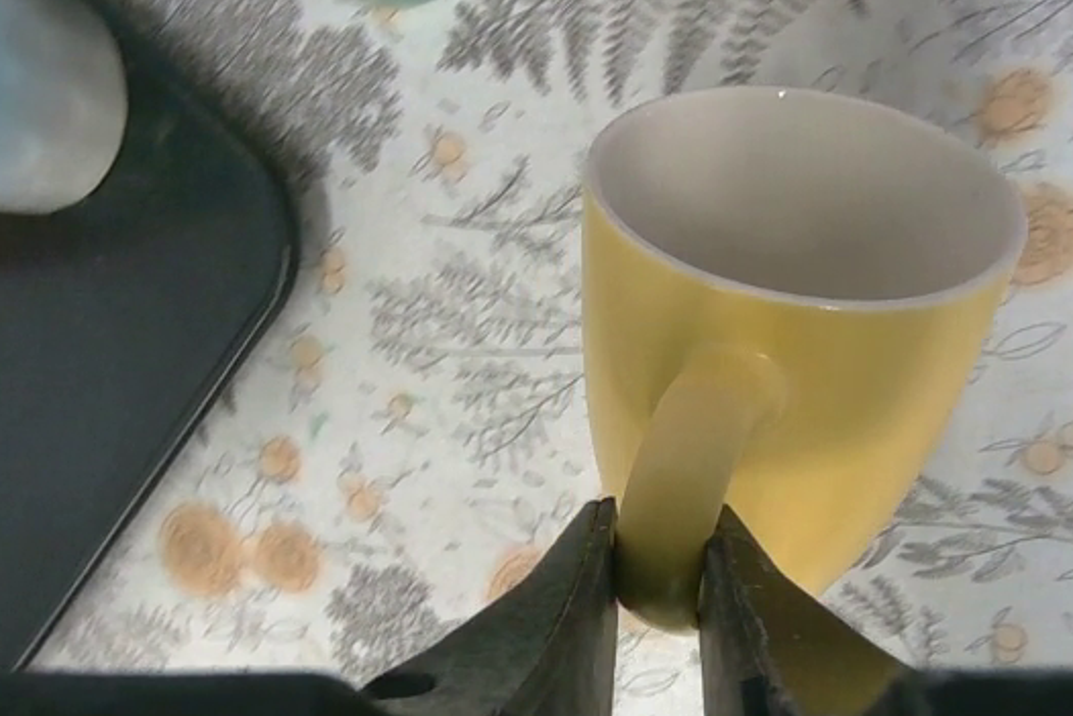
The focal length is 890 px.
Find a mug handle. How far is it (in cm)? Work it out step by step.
Position in the image: (723, 394)
Opposite edges: (638, 612), (739, 352)
Size in the image = sqrt((739 - 638)^2 + (612 - 352)^2) = 279 px
Real size ≈ 4.3 cm
Distance = focal length * real size / size in the image = 890 * 4.3 / 279 = 13.7 cm
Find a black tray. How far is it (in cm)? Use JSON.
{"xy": [9, 382], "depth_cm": 36.5}
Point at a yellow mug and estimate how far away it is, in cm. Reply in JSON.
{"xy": [808, 229], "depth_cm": 18.6}
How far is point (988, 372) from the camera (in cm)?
27.3
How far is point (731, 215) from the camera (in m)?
0.186
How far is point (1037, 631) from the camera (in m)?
0.282
